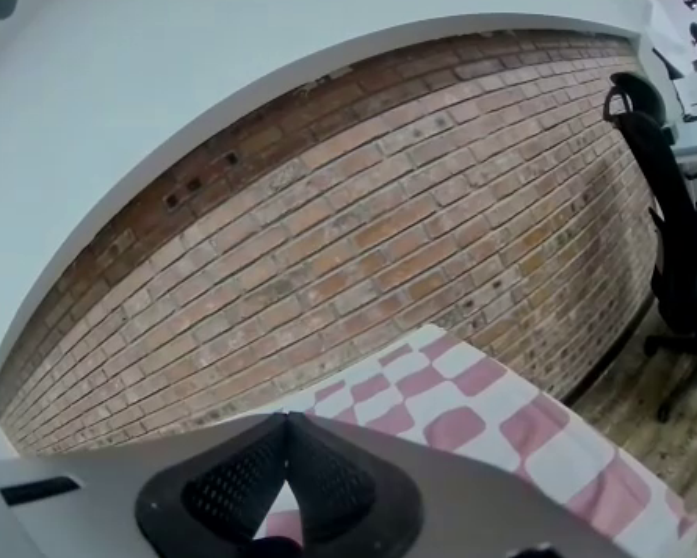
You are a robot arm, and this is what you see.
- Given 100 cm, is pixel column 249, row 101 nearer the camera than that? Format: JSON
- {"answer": true}
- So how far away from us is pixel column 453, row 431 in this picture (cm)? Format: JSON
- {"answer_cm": 29.4}
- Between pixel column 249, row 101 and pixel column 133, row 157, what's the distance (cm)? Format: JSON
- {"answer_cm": 28.6}
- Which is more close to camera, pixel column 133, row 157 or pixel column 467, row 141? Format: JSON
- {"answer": "pixel column 133, row 157"}
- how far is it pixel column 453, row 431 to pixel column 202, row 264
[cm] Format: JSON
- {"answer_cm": 62.7}
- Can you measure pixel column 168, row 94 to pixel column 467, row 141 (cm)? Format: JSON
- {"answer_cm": 74.8}
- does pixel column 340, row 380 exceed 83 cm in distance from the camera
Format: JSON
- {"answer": false}
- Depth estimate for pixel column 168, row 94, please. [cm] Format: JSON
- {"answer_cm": 35.4}
